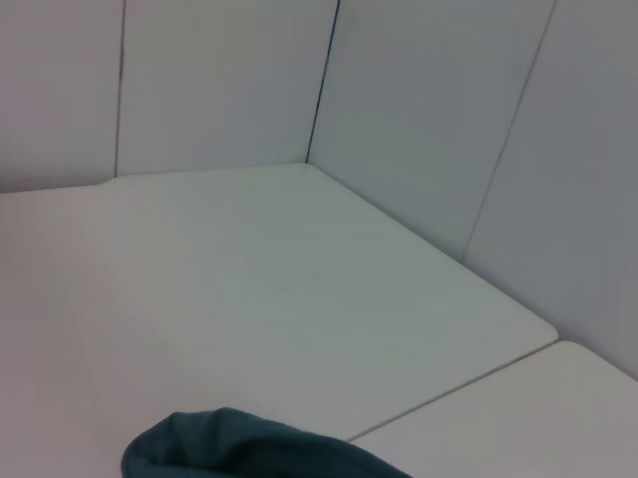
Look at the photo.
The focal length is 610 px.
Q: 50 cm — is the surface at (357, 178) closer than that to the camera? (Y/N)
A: N
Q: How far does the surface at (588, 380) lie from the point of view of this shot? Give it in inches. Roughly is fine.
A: It's 30 in away.
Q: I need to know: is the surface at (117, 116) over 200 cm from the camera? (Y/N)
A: N
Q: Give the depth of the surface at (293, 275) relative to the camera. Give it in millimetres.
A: It's about 825 mm away.
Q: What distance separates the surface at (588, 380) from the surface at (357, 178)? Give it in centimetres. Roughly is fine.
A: Roughly 53 cm in a straight line.
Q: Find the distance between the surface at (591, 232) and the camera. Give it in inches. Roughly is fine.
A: Roughly 32 in.
